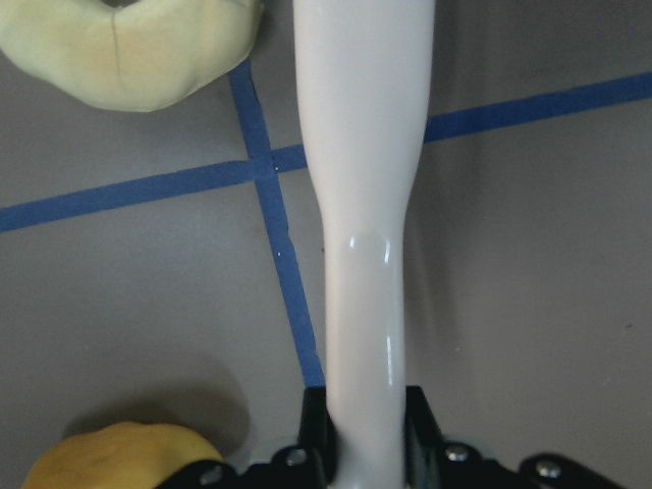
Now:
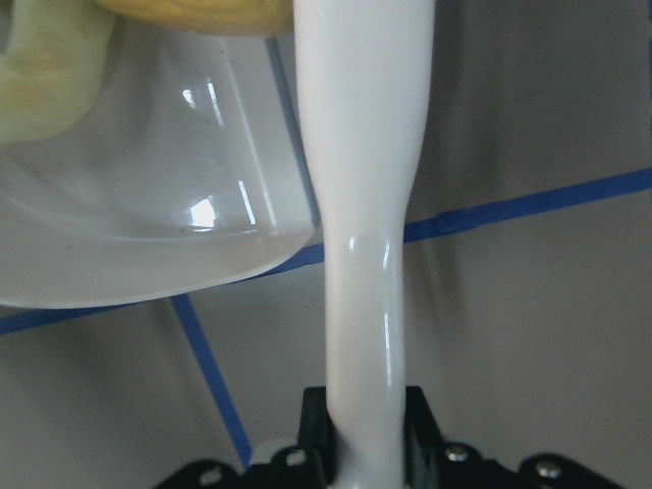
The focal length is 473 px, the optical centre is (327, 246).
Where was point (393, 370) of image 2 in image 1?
moved
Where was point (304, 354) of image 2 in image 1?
out of view
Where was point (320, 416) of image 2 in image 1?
on the gripper
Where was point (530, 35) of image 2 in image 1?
out of view
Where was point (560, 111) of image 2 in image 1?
out of view
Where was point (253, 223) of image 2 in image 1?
out of view
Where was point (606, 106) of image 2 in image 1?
out of view
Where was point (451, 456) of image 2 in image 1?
on the gripper
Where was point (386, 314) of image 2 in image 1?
moved
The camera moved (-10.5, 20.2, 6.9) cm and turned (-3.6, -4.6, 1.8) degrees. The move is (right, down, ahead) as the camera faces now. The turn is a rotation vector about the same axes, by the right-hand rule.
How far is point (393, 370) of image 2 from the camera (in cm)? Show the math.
Match in image 1: it moved, so can't triangulate
Estimated depth ≈ 13.2 cm
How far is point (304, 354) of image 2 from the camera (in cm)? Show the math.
Match in image 1: out of view, so can't triangulate
Estimated depth ≈ 25.1 cm
